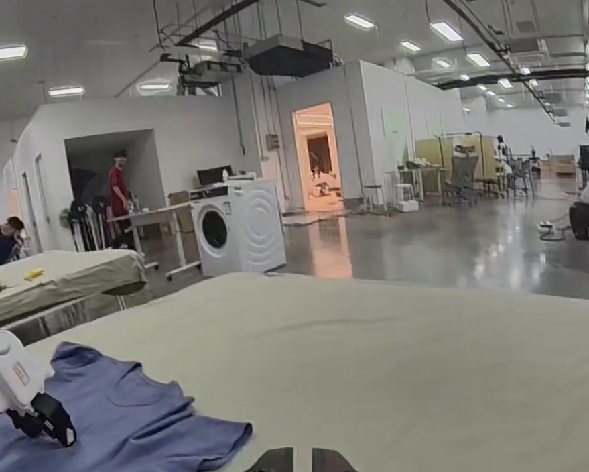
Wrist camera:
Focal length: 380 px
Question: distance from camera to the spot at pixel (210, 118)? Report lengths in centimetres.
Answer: 786.9

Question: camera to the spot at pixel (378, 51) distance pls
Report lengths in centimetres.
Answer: 764.5

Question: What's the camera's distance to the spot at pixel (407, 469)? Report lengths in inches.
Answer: 14.6

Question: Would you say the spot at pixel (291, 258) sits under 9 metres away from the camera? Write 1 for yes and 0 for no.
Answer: 1

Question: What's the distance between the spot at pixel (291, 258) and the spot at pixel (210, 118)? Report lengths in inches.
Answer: 201.4

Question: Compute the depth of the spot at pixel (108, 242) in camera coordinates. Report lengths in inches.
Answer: 247.2

